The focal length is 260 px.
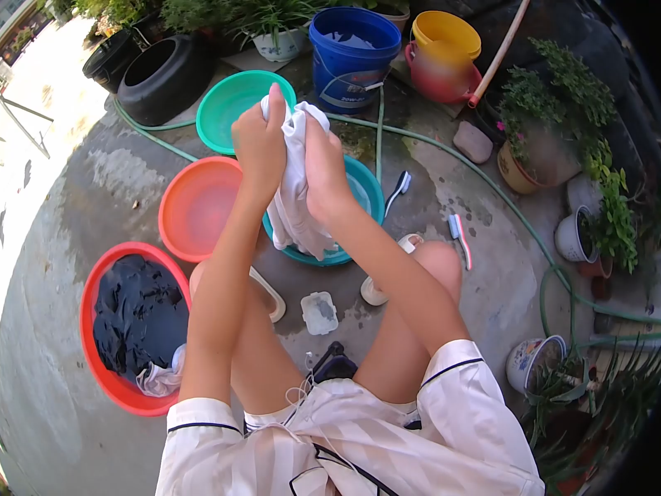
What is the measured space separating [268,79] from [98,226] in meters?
1.059

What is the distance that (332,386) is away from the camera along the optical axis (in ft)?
1.520

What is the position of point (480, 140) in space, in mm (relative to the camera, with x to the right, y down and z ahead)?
(635, -432, 851)

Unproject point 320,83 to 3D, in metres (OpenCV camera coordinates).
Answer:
(-0.021, -0.629, 0.830)

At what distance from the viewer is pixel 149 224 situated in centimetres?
84.1

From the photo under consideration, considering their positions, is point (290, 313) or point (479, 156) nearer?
point (290, 313)

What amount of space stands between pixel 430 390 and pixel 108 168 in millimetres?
1563

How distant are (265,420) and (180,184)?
2.476 ft

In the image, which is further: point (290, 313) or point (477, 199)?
point (477, 199)

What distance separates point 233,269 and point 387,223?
25.72 inches

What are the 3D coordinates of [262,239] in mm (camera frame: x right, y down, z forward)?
(-229, -28, 835)

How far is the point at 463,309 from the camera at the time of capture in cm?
76.2

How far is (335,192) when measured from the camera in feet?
0.778

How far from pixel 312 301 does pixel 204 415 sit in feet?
1.924

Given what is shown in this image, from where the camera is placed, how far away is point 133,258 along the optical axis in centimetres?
66.3

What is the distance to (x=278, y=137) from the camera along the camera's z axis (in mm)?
239

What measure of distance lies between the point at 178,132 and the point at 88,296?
82.3 cm

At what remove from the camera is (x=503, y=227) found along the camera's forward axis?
83.8cm

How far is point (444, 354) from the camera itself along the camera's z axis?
0.258m

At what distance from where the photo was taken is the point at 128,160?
912 millimetres
